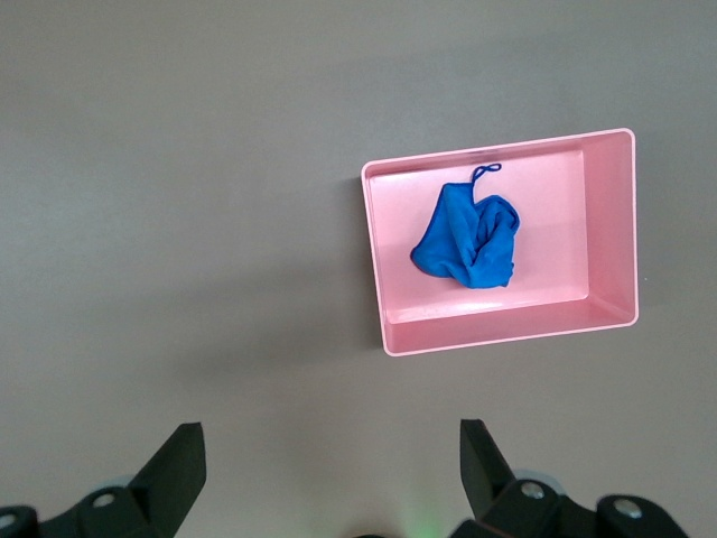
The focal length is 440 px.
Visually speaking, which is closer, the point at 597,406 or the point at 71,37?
the point at 71,37

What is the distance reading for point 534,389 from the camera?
663 millimetres

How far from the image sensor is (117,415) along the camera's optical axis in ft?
2.196

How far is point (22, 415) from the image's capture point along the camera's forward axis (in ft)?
2.193

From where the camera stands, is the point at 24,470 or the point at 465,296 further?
the point at 24,470

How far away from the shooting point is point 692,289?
0.635 m

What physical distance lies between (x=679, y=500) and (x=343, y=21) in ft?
2.936

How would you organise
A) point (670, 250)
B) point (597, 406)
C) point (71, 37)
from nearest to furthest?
point (71, 37)
point (670, 250)
point (597, 406)

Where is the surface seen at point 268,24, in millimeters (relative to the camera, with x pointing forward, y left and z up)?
(568, 123, 326)

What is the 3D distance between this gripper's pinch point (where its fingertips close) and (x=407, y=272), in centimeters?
47.6

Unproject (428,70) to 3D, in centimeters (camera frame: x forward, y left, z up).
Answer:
(58.0, -9.0, 27.0)

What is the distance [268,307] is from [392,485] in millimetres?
351

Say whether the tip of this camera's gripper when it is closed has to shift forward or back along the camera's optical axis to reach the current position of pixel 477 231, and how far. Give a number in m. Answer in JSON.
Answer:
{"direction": "forward", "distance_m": 0.422}

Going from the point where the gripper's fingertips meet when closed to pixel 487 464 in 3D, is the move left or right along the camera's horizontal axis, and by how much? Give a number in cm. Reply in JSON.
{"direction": "right", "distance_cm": 4.6}

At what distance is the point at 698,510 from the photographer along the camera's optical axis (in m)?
0.702

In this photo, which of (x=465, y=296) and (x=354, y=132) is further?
(x=465, y=296)

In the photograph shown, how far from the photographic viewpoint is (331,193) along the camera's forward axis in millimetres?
609

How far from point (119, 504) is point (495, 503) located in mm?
90

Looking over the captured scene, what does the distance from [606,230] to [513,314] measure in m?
0.166

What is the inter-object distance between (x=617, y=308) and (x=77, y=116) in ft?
2.545

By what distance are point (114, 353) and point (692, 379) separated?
2.901 feet

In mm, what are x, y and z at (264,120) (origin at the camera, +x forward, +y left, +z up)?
(591, 131, 205)

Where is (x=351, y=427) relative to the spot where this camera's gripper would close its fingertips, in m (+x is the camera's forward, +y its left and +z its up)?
(0.510, 0.005, -0.184)

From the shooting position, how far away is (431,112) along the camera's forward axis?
0.590 metres

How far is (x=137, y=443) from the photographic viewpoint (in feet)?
2.224

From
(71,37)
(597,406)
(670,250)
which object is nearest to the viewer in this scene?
(71,37)

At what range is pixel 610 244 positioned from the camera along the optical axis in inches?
22.50
